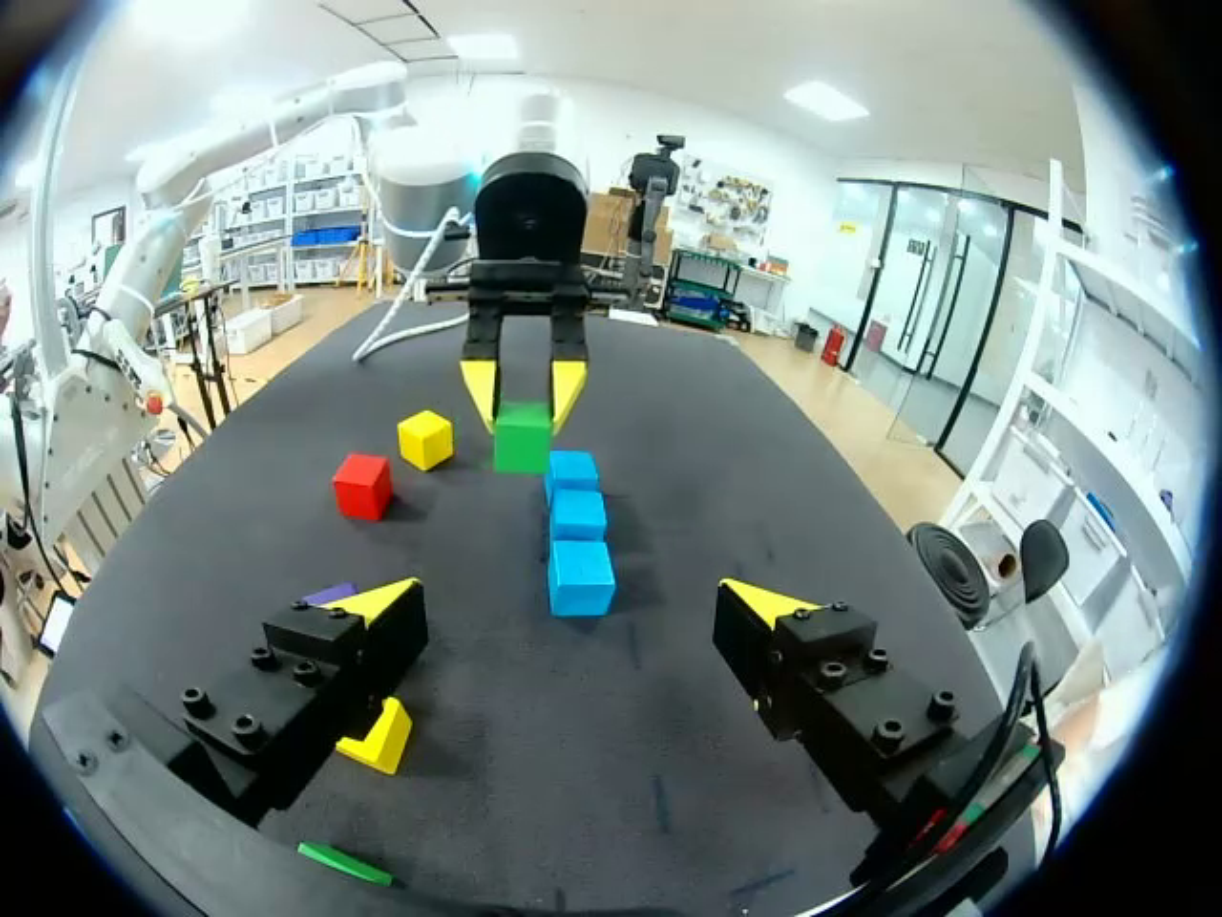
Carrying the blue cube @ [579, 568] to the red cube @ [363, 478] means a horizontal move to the left in the frame.
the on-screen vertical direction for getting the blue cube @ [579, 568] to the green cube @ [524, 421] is up
